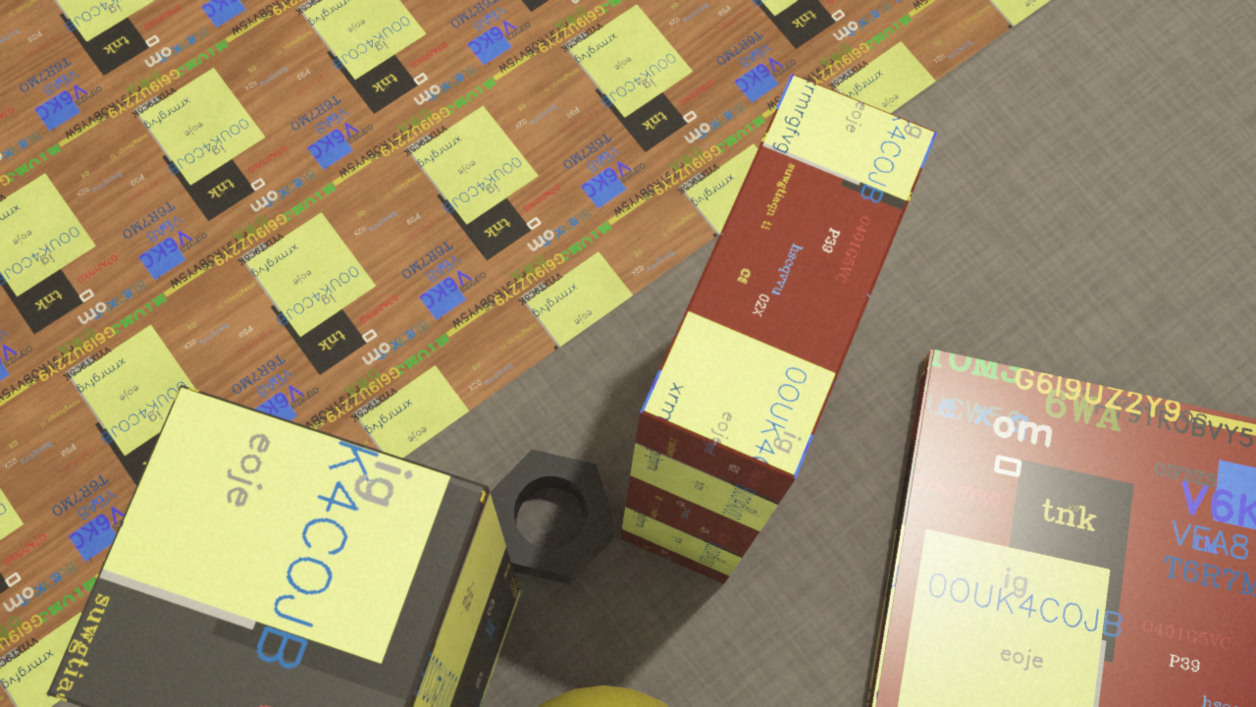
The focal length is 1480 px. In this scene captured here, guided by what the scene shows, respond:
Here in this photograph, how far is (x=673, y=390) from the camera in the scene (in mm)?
341

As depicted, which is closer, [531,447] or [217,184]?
[531,447]

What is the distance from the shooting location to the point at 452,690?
0.389m

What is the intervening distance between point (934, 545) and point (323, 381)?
83.0 centimetres

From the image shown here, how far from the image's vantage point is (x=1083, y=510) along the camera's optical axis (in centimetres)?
50.4

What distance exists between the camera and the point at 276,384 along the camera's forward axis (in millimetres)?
1244

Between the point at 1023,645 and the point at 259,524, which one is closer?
the point at 259,524

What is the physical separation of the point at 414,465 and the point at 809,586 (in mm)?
217

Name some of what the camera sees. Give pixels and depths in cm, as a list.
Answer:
- box (769,326): 34.7 cm

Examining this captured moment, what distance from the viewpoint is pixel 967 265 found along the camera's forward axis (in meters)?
0.541

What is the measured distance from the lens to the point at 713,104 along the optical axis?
4.365 ft

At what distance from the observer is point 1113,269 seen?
0.543 metres

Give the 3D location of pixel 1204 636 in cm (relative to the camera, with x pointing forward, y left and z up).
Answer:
(49.3, -19.2, -9.4)

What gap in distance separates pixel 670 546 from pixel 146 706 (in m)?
0.206

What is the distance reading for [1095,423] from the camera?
20.21 inches

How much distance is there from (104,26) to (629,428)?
994 mm

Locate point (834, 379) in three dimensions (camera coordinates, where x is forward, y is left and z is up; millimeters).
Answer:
(344, -48, -6)

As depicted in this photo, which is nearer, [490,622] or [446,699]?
[446,699]
